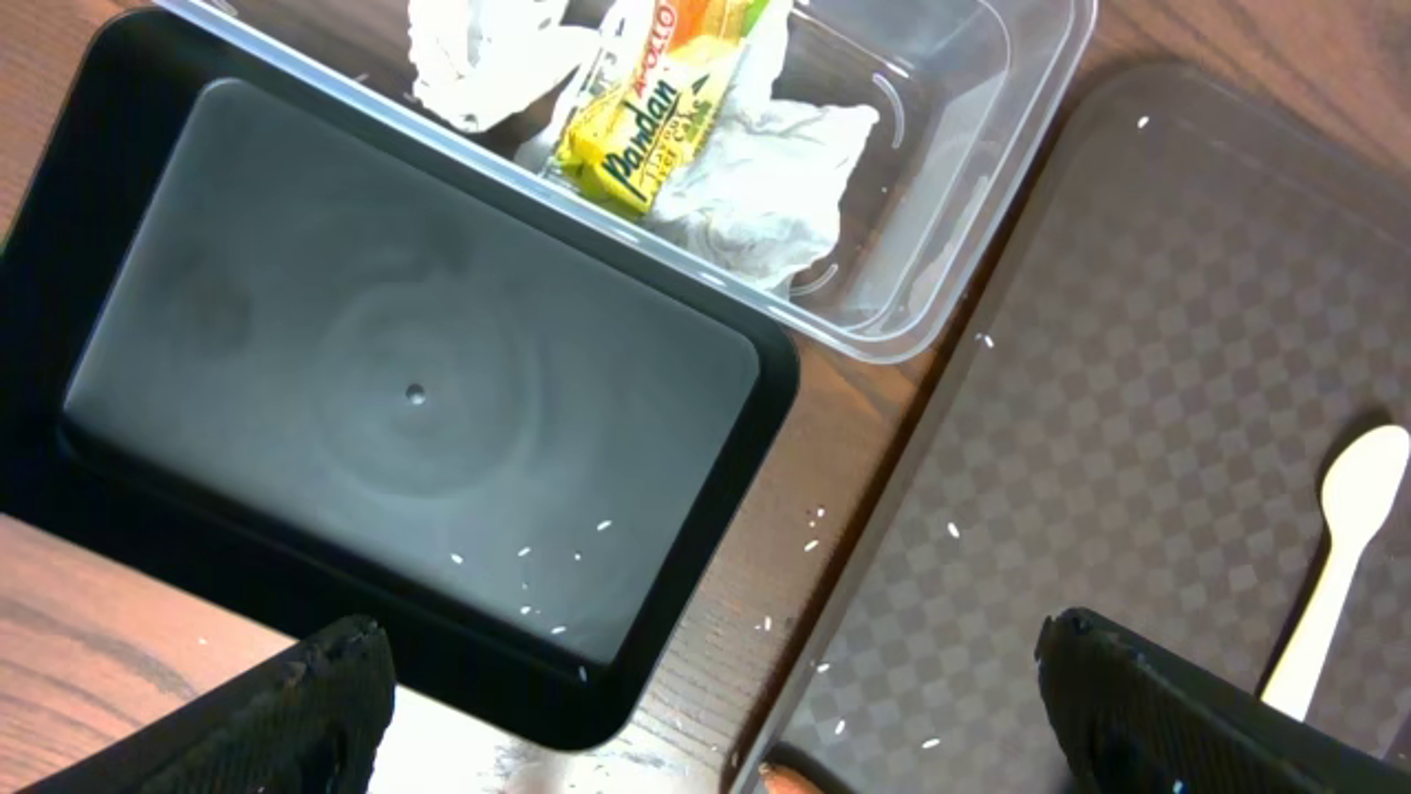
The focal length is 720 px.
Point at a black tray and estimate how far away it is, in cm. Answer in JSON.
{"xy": [384, 382], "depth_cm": 29.7}
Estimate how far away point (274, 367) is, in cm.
29.3
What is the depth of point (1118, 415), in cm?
31.8
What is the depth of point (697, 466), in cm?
30.8
